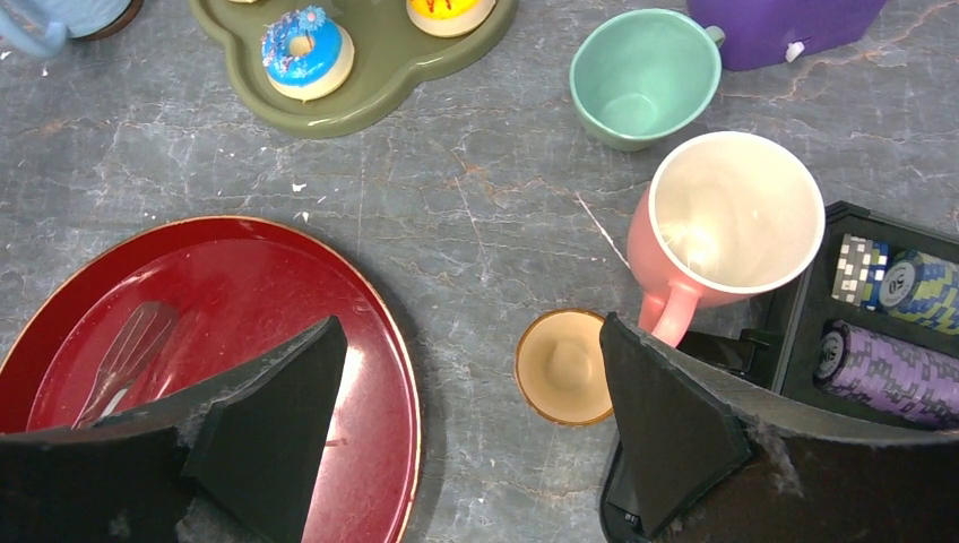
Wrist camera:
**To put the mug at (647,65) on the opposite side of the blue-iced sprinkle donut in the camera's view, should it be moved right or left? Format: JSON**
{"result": "left"}

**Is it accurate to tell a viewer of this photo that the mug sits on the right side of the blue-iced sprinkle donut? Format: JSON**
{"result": "yes"}

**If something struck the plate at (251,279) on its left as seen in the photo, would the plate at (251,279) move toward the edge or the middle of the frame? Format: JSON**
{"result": "the middle"}

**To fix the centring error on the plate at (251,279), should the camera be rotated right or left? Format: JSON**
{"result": "left"}

